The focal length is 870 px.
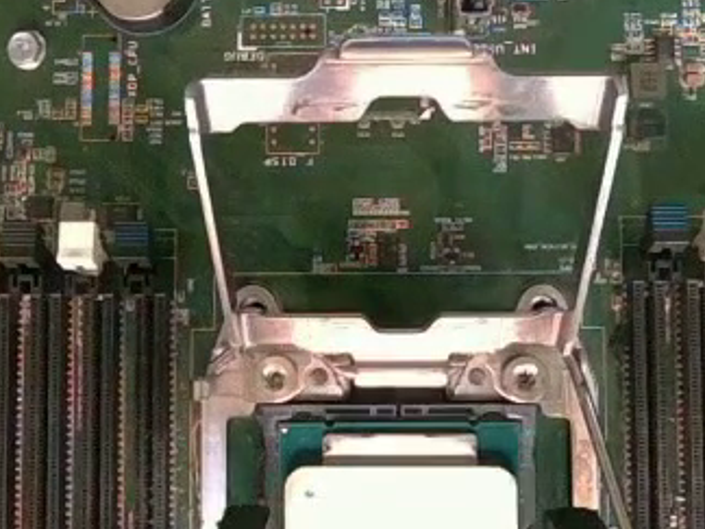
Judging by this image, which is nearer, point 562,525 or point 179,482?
point 562,525

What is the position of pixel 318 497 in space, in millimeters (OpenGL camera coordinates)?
(-6, -41, -157)

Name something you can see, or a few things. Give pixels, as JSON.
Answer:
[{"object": "cpu cover", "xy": [405, 88]}]

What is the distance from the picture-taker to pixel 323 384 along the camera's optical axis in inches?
6.42

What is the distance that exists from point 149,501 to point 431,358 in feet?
0.20

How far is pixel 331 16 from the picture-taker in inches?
6.67

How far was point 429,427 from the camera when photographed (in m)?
0.16

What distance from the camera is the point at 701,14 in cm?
16.7

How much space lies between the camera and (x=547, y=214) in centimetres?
16.8

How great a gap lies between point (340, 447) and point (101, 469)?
4.7 centimetres

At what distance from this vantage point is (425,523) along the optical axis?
0.508 ft

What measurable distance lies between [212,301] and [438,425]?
1.94 inches

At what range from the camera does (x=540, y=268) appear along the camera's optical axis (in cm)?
16.7

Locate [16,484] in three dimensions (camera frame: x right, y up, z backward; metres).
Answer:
(-0.065, -0.042, -0.170)

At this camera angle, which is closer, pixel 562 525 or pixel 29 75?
pixel 562 525

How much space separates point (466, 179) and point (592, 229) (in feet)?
0.09

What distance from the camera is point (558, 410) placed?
16.3 centimetres
